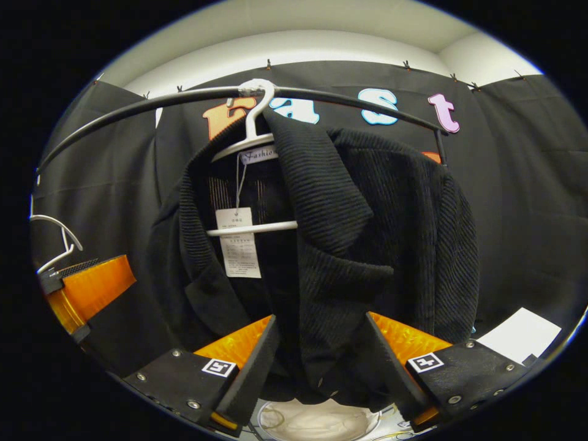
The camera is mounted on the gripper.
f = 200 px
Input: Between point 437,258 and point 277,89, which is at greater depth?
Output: point 277,89
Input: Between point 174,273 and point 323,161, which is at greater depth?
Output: point 174,273
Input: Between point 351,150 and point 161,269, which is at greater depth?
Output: point 161,269
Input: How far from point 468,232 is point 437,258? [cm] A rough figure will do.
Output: ~4 centimeters
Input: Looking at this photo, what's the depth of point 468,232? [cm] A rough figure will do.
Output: ~12 centimeters
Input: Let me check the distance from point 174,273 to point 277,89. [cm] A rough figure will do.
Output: ~29 centimeters
